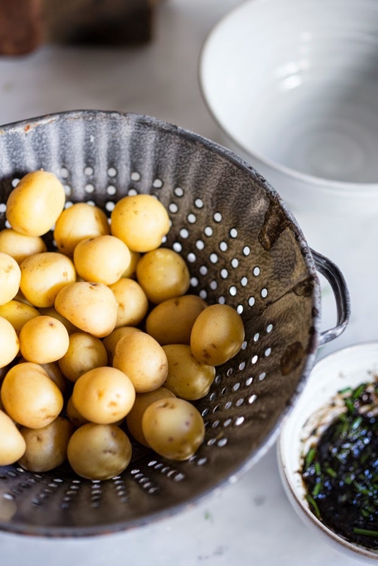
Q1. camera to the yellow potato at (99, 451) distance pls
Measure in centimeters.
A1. approximately 53.7 cm

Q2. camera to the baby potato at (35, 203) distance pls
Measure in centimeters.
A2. approximately 58.5 cm

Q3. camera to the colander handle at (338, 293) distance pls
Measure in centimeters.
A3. approximately 55.5 cm

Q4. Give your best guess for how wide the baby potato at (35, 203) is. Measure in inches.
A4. approximately 1.4 in

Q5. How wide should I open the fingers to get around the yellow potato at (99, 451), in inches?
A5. approximately 1.5 in

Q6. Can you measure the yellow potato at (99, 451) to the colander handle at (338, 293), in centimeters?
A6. approximately 17.5 cm

